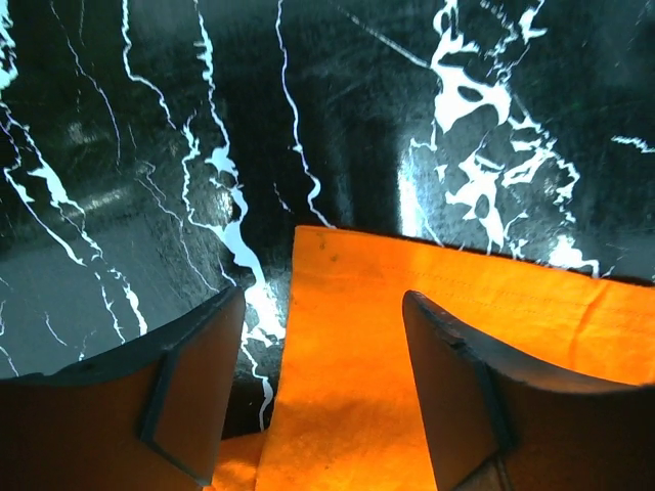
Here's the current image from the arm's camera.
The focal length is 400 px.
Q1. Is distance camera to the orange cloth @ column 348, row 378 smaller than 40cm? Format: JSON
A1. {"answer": true}

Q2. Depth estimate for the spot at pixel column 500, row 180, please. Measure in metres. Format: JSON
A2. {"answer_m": 0.154}

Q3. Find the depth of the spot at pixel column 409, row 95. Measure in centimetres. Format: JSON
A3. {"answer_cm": 14.2}

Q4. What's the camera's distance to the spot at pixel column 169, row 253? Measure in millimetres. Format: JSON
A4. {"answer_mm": 161}

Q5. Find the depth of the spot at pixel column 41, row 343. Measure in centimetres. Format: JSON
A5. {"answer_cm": 17.4}

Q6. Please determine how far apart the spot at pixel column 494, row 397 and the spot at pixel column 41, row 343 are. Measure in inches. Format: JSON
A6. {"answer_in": 7.4}

